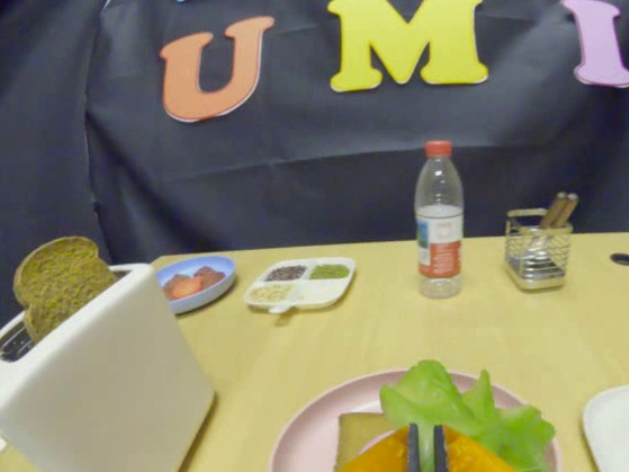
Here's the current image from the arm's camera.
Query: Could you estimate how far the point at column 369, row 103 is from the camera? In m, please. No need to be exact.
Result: 0.78 m
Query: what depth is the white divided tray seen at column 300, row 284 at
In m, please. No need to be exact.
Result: 0.55 m
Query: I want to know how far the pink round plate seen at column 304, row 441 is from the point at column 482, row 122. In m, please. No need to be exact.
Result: 0.78 m
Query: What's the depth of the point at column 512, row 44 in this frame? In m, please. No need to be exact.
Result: 0.64 m
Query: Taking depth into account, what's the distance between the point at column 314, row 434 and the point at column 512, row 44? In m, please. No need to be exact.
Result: 0.91 m
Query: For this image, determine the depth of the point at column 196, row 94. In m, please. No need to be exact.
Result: 0.83 m
